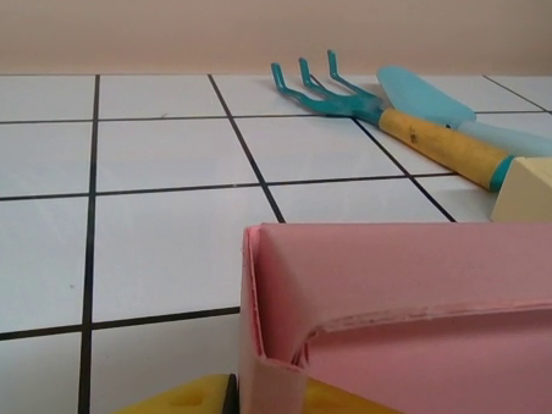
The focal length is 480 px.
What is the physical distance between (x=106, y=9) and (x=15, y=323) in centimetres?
33.4

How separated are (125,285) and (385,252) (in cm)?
15.7

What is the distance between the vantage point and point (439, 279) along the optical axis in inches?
2.80

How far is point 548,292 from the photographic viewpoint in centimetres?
6.9

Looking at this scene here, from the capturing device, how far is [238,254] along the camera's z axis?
0.235 meters

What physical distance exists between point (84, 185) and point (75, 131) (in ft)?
0.239

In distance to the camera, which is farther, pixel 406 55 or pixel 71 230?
pixel 406 55

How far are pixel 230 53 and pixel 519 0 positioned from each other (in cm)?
32.4

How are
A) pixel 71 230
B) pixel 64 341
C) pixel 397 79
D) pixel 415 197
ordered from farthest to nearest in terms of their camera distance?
pixel 397 79 > pixel 415 197 > pixel 71 230 > pixel 64 341

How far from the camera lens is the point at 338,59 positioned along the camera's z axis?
511 millimetres

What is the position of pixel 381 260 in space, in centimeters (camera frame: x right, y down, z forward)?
(1.6, 0.8, 7.5)

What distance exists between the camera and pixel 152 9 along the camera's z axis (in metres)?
0.438

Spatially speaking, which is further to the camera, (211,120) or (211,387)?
(211,120)

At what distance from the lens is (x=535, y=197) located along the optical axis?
25.0cm

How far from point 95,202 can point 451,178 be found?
22.5cm

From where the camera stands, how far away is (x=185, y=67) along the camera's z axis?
46.5 cm

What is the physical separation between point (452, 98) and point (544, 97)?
0.106 metres

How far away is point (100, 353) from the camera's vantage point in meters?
0.177

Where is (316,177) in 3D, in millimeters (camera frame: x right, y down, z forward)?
(25, -18, 308)

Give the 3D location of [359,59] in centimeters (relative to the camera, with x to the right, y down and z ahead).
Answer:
(8.7, -15.5, 51.8)

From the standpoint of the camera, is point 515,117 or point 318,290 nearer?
point 318,290

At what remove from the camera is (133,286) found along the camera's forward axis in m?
0.209

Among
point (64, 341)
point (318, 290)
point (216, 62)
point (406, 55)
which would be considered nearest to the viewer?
point (318, 290)
